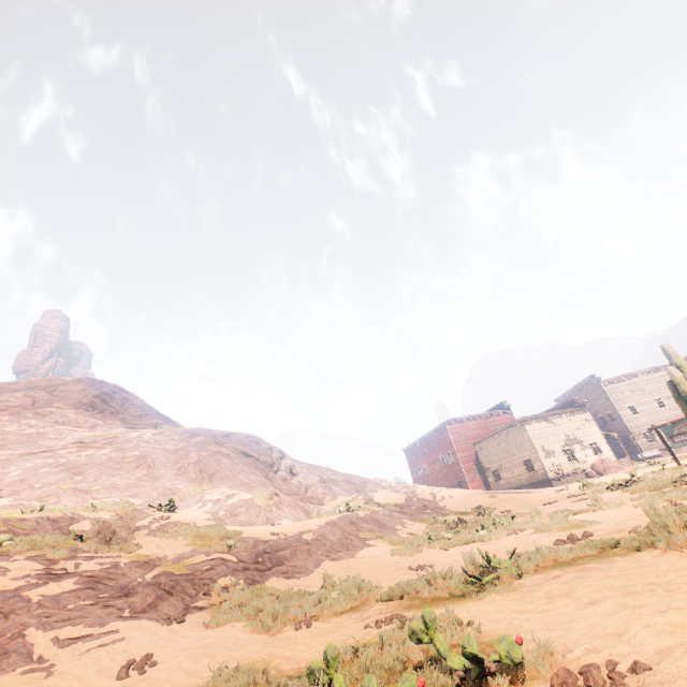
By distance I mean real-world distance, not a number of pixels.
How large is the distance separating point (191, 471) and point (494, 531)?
14284 millimetres

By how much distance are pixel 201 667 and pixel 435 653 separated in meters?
3.40

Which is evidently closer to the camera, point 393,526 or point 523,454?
point 393,526

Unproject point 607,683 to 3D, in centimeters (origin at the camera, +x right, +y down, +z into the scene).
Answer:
(169, 218, 221)

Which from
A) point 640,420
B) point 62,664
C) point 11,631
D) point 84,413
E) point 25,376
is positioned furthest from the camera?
point 25,376

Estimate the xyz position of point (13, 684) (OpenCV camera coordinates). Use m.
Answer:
(-4.40, 4.54, 4.57)

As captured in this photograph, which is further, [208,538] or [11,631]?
[208,538]

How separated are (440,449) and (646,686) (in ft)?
173

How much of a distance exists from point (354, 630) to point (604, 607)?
10.1 ft

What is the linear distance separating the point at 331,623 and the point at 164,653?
2561mm

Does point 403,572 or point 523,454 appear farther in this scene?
point 523,454

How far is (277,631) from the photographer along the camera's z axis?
541 centimetres

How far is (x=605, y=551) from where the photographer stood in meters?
5.40

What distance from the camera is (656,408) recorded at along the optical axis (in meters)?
48.6

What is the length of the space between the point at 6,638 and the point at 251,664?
13.5 ft

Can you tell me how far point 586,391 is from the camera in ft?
179

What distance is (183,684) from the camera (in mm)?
4238

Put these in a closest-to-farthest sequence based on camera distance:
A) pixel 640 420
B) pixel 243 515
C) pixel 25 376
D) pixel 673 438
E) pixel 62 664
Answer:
pixel 62 664, pixel 243 515, pixel 673 438, pixel 640 420, pixel 25 376

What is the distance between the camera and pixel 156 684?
435cm

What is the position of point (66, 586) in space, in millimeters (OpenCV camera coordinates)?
(-5544, 4858, 6863)

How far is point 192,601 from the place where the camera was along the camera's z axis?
7.23 m

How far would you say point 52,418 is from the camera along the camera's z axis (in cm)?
2589

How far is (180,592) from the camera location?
743 cm
